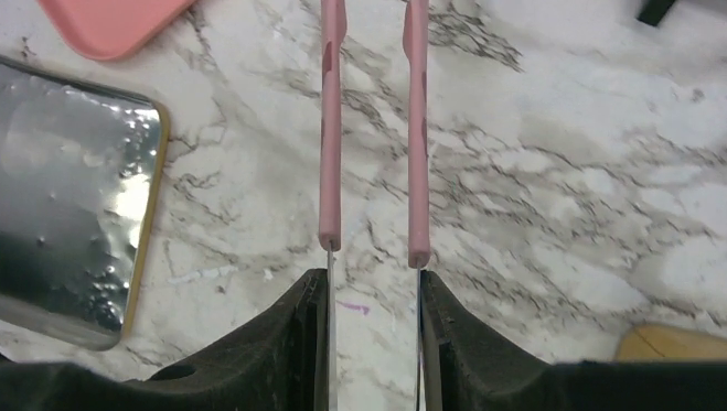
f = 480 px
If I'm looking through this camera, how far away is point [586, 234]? 28.7 cm
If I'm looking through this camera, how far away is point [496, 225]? 29.7 cm
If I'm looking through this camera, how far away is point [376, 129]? 30.7 cm
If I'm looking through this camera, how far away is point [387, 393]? 32.1 cm
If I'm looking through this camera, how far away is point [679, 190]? 27.4 cm
